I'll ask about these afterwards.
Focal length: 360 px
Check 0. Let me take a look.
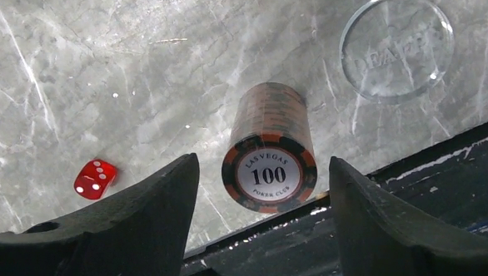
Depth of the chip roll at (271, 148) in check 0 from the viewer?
Approximately 5.6 in.
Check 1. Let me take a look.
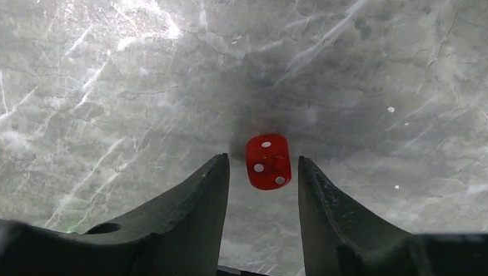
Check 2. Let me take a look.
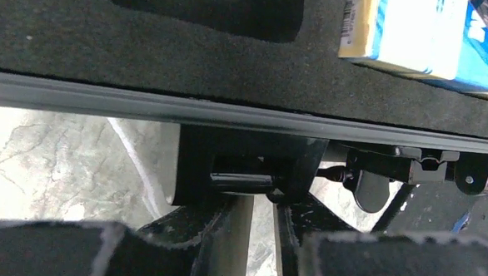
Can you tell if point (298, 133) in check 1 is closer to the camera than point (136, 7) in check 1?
No.
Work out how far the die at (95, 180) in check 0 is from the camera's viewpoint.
Approximately 8.8 in.
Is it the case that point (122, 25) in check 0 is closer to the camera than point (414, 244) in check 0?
No.
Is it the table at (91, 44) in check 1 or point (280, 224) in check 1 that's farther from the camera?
Point (280, 224) in check 1.
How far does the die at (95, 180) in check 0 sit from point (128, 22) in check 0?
Approximately 3.8 in.
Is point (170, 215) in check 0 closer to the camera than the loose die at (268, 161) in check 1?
Yes.
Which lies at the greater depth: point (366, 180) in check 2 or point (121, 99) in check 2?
Point (366, 180) in check 2.
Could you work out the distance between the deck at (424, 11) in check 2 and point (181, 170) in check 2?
Approximately 2.7 in.
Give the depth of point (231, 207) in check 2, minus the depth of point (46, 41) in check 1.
-1.7 in.
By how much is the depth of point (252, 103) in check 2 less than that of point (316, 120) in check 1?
3.1 in.
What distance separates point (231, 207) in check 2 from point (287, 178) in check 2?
Approximately 0.7 in.
